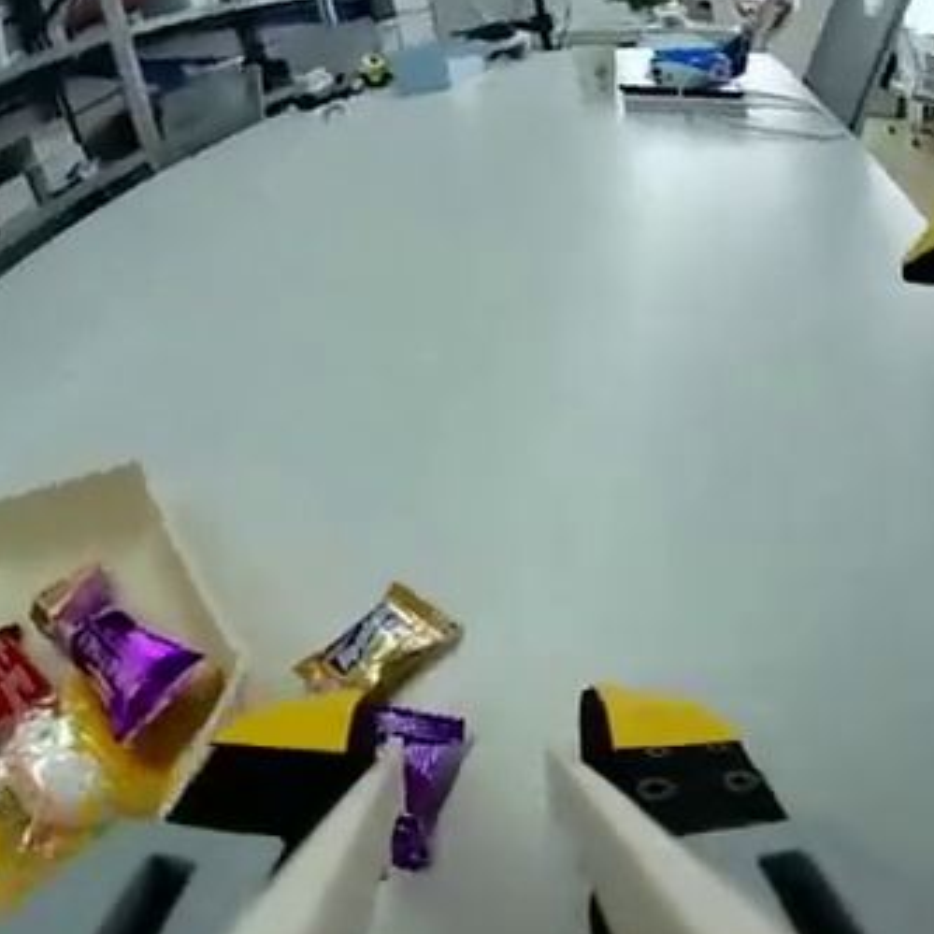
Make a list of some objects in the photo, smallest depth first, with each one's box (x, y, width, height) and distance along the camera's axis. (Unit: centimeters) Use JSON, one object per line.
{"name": "purple wrapped candy", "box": [376, 704, 92, 165], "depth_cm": 13.9}
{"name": "purple wrapped candy", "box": [34, 567, 168, 173], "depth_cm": 14.6}
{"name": "gold wrapped candy", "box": [295, 583, 168, 115], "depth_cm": 16.6}
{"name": "light blue box", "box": [390, 42, 95, 53], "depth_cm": 102.2}

